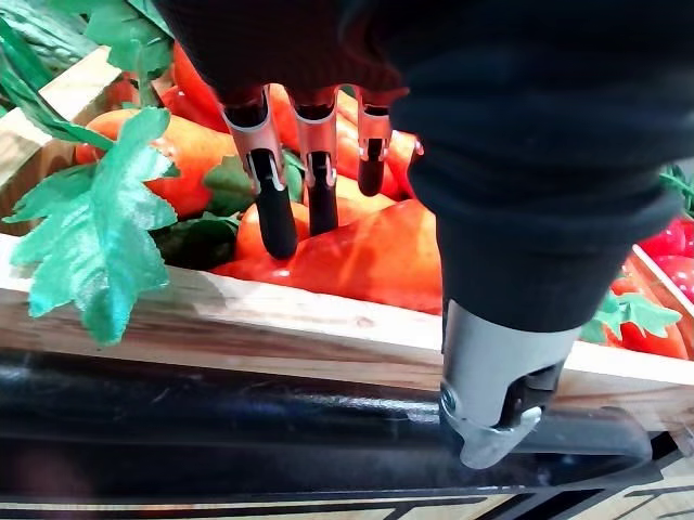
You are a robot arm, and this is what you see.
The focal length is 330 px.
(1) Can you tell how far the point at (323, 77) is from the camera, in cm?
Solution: 7.8
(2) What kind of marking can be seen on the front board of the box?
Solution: It has natural wood grain with a few darker streaks.
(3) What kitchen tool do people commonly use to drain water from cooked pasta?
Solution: A colander
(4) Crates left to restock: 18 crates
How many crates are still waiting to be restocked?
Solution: There are 18 crates left to restock.
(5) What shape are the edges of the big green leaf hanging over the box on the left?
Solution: Jagged and lobed
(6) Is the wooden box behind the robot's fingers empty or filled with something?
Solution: Filled
